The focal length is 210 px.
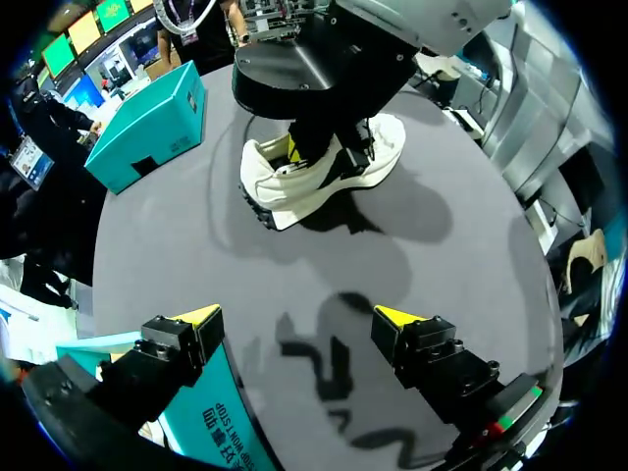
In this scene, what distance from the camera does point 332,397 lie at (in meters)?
0.193

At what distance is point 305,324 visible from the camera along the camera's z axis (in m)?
0.236

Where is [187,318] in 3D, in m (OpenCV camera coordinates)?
(-0.055, 0.038, 0.078)

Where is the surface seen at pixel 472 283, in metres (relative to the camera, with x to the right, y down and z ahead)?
(0.244, 0.071, 0.230)

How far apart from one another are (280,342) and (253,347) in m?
0.035

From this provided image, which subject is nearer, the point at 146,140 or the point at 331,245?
the point at 331,245

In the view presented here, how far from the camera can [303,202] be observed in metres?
0.271

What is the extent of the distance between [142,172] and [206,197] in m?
0.245

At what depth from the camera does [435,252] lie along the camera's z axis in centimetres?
25.6

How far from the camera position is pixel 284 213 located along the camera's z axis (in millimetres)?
276

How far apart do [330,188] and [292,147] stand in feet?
0.256

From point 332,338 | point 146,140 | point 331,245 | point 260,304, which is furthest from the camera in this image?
point 146,140

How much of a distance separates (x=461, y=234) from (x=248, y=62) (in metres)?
0.343

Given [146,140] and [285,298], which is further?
[146,140]

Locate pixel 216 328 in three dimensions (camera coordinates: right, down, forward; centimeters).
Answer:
(-4.7, 4.8, 9.1)

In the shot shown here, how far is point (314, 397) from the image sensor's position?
0.638 feet

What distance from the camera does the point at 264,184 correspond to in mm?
223

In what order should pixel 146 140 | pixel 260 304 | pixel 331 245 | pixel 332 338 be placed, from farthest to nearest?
pixel 146 140
pixel 331 245
pixel 260 304
pixel 332 338

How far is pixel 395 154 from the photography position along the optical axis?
29.5 centimetres

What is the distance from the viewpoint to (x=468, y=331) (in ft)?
0.666

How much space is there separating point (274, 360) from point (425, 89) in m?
2.716

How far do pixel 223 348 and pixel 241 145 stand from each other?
0.361 m

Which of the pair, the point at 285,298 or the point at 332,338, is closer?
the point at 332,338
